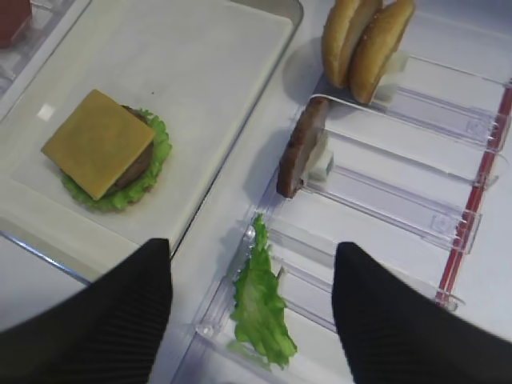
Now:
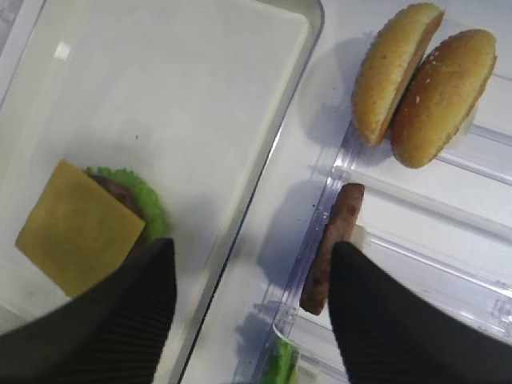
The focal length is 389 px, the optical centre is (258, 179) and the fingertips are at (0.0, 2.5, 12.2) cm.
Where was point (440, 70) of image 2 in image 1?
[379, 17]
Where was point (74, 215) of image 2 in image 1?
[97, 127]
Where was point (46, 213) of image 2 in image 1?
[73, 126]
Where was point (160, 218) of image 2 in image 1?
[166, 142]
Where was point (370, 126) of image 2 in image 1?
[333, 51]
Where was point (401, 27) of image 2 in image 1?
out of view
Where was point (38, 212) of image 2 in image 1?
[66, 125]
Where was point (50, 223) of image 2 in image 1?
[75, 133]
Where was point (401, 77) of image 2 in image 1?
[353, 14]
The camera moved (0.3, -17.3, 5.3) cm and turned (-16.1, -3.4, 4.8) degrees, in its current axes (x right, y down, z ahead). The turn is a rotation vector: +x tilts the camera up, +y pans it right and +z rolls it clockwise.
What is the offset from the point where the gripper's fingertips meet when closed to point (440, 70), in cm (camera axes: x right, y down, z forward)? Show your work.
Match in image 1: (379, 17)
Lens distortion: small
Corrected for the turn = (379, 17) rotated by (16.1, 3.4, -4.8) degrees = (408, -152)
Disparity in y = -152 - 70 = -222 px
Pixels from centre = -152 - 179 = -331 px
Depth = (focal length * move down - pixels from centre * move ahead) / disparity = (389 * (-17.3) - (-331) * 5.3) / (-222) = (-6729.7 - (-1754.3)) / (-222) = -4975.4 / (-222) = 22.4 cm
Right of the camera = (x - centre x) * depth / focal length = (440 - 258) * 22.4 / 389 = 10.5 cm
Down from the camera = (y - centre y) * depth / focal length = (70 - 179) * 22.4 / 389 = -6.3 cm
From the fingertips = (right, down, depth) - fingertips = (10.5, -6.3, 22.4) - (0.0, 2.5, 12.2) = (10.5, -8.8, 10.2) cm
Between the fingers? no
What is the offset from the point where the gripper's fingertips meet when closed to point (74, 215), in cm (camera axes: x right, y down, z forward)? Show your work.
Match in image 1: (97, 127)
Lens distortion: small
Corrected for the turn = (97, 127) rotated by (16.1, 3.4, -4.8) degrees = (104, 25)
Disparity in y = 25 - 215 = -190 px
Pixels from centre = 25 - 179 = -154 px
Depth = (focal length * move down - pixels from centre * move ahead) / disparity = (389 * (-17.3) - (-154) * 5.3) / (-190) = (-6729.7 - (-816.2)) / (-190) = -5913.5 / (-190) = 31.1 cm
Right of the camera = (x - centre x) * depth / focal length = (74 - 258) * 31.1 / 389 = -14.7 cm
Down from the camera = (y - centre y) * depth / focal length = (215 - 179) * 31.1 / 389 = 2.9 cm
From the fingertips = (right, down, depth) - fingertips = (-14.7, 2.9, 31.1) - (0.0, 2.5, 12.2) = (-14.7, 0.4, 18.9) cm
Between the fingers? no
